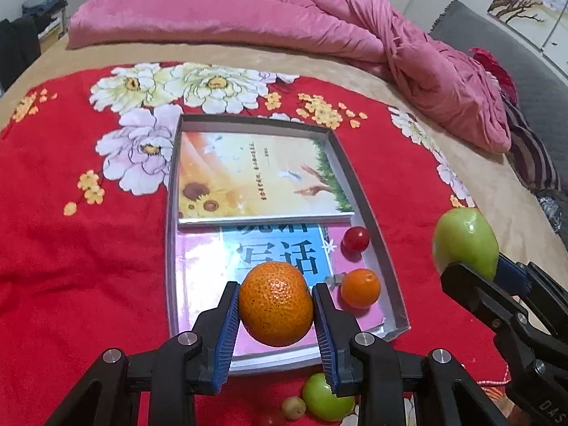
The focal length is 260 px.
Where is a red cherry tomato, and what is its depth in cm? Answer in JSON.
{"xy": [356, 239], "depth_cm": 27.6}
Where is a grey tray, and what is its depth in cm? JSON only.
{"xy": [385, 255], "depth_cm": 27.2}
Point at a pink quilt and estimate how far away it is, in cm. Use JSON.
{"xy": [285, 21], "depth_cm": 52.3}
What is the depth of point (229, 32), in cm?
49.0
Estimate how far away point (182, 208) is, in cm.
24.9
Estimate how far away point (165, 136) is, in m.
0.30
